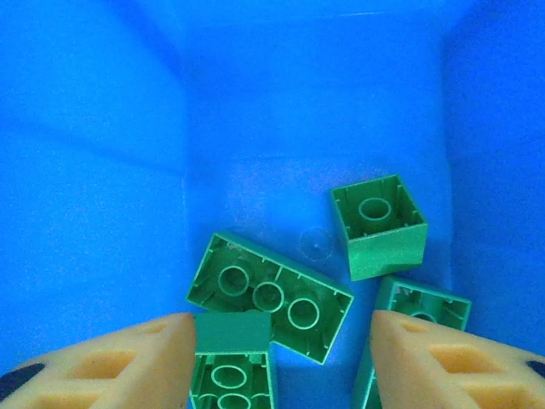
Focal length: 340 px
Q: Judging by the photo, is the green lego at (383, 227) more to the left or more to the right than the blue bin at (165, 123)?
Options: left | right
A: right
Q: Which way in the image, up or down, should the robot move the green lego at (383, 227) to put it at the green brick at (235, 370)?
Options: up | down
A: down
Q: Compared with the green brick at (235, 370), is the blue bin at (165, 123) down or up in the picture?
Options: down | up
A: up
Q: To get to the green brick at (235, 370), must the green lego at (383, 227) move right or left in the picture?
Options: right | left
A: left
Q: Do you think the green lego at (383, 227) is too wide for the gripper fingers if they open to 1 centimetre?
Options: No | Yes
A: Yes
